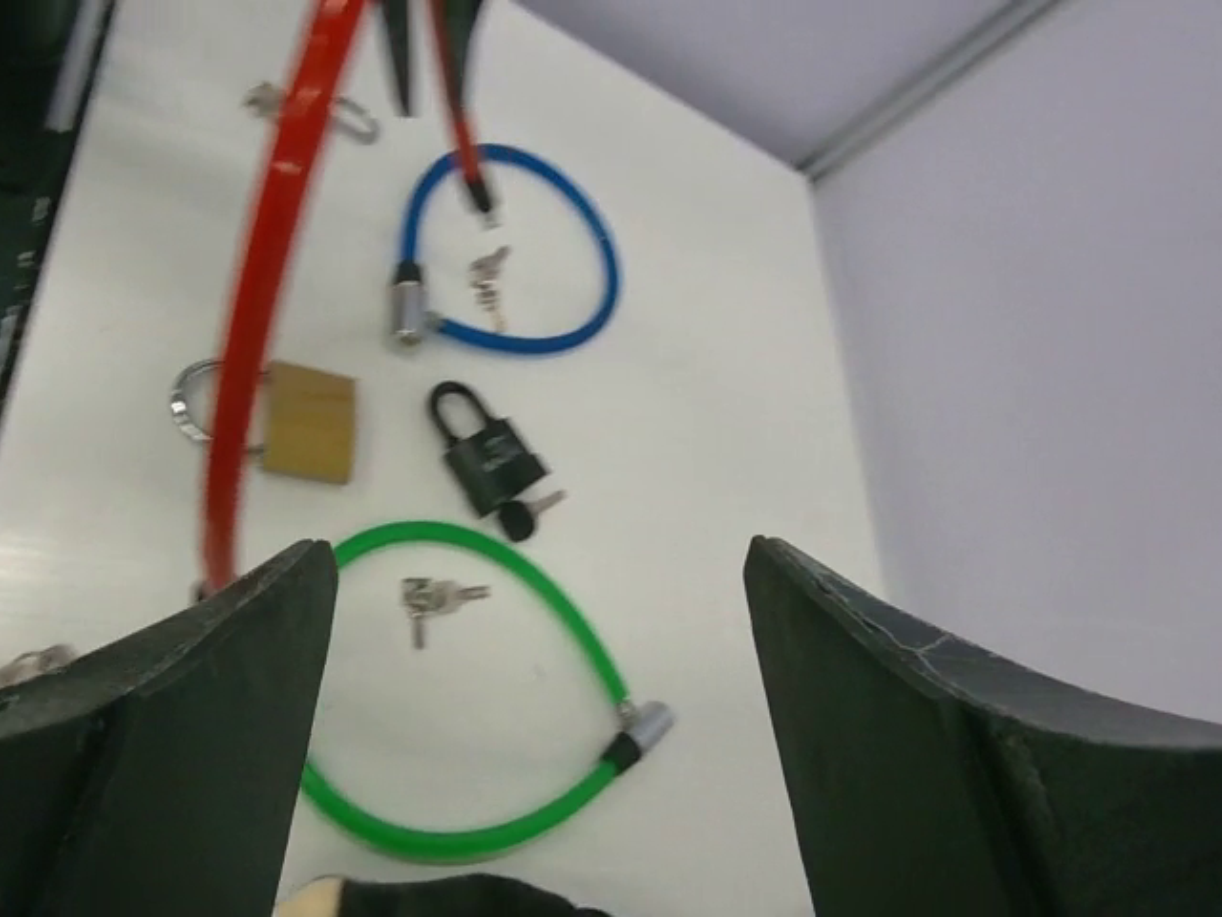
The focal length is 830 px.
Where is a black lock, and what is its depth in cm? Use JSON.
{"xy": [495, 467], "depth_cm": 51.8}
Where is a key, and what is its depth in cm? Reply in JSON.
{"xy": [516, 514], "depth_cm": 53.5}
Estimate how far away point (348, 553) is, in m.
0.462
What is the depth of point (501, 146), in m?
0.661
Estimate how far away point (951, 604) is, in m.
0.744
